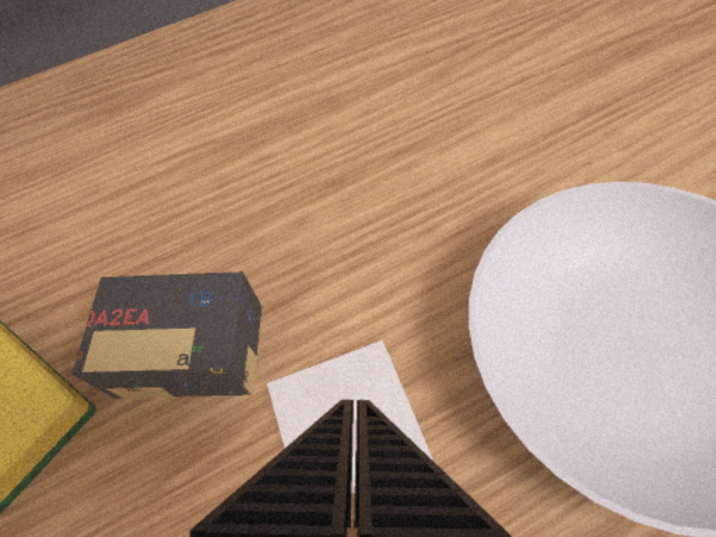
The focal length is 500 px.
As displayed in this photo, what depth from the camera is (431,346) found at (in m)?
0.268

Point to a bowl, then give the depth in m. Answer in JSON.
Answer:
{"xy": [609, 346], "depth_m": 0.256}

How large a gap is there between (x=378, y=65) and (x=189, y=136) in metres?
0.155

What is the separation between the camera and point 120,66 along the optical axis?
1.349 ft

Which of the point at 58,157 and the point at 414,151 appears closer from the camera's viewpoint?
the point at 414,151

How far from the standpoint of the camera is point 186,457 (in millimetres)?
248

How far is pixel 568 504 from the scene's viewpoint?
225 millimetres

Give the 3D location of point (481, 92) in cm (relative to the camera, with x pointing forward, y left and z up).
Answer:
(36.3, -9.1, 12.9)

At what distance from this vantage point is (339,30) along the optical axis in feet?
1.357

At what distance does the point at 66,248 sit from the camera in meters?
0.320

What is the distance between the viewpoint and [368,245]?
0.304 meters

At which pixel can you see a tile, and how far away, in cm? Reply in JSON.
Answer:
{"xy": [341, 382], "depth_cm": 25.9}

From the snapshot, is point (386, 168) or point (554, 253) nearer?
point (554, 253)

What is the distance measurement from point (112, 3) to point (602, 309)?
19.23 inches

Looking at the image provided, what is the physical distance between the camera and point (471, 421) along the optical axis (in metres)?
0.246

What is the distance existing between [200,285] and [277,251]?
2.66 inches

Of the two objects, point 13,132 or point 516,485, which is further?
point 13,132

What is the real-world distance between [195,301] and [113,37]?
37.4cm

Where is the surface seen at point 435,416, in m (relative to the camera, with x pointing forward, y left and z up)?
(0.249, -0.039, -0.074)

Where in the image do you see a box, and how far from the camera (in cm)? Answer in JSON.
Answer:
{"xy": [171, 336], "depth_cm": 23.6}
